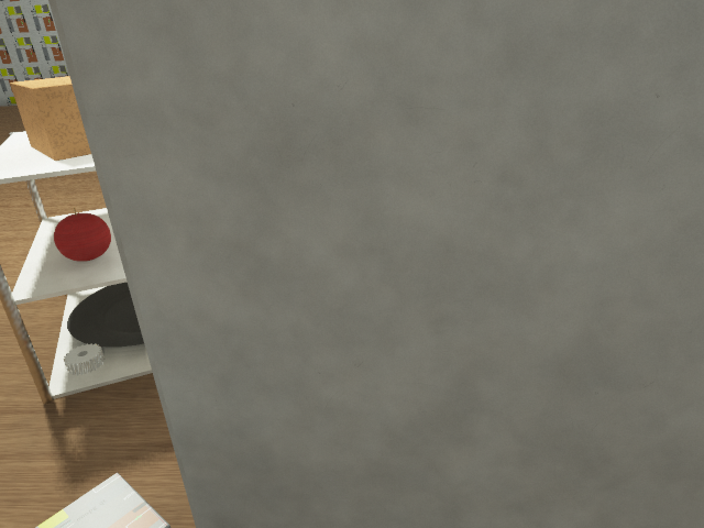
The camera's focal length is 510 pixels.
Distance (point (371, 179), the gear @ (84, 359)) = 64.9 centimetres
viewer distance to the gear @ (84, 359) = 74.7 centimetres
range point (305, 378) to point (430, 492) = 13.0 centimetres
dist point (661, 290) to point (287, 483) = 29.6 centimetres
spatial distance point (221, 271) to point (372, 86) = 14.7 centimetres
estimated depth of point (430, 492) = 37.4 centimetres
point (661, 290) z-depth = 27.5 centimetres
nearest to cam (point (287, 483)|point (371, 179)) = point (371, 179)
